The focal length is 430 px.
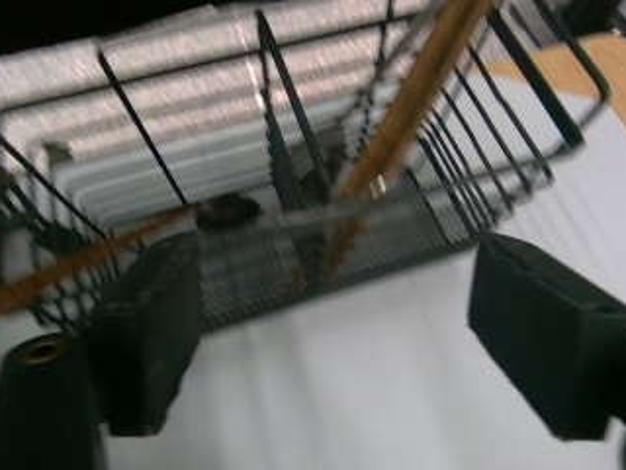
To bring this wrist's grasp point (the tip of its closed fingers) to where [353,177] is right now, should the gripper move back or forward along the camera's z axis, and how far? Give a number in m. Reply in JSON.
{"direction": "forward", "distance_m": 0.086}

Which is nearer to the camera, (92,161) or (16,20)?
(92,161)

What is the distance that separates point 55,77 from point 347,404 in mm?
1298

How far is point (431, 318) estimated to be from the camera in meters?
0.256

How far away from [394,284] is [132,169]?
7.52 inches

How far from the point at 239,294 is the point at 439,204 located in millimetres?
140

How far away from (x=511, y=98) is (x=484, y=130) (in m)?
0.042

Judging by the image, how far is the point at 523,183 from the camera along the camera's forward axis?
187mm

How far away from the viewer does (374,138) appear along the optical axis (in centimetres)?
19.0

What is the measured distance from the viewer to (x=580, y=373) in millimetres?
69

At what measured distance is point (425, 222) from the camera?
276mm

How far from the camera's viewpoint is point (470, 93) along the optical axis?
0.208 metres

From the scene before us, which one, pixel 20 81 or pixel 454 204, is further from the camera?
pixel 20 81

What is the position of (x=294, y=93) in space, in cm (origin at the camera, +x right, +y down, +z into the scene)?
(-0.6, -4.5, 13.3)

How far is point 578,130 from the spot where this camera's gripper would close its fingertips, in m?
0.104

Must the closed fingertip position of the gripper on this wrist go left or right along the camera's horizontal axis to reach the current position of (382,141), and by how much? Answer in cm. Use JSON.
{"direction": "right", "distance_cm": 2.6}

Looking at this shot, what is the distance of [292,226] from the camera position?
0.444ft

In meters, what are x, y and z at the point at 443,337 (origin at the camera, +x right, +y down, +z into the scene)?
(0.076, 0.060, 0.251)

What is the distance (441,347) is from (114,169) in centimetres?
24.0

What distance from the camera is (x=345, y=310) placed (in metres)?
0.256

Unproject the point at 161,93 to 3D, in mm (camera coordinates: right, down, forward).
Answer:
(-407, -382, 1124)

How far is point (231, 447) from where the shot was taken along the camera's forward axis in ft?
0.735

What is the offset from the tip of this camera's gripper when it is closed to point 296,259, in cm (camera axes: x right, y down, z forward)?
(-1.5, 0.9, 15.0)

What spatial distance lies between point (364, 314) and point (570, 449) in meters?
0.128

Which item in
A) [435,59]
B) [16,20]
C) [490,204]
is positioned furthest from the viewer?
[16,20]

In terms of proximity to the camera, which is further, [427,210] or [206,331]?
[427,210]

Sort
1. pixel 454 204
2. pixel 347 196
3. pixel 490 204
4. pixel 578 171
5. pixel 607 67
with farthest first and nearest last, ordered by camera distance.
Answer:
pixel 607 67, pixel 578 171, pixel 454 204, pixel 490 204, pixel 347 196
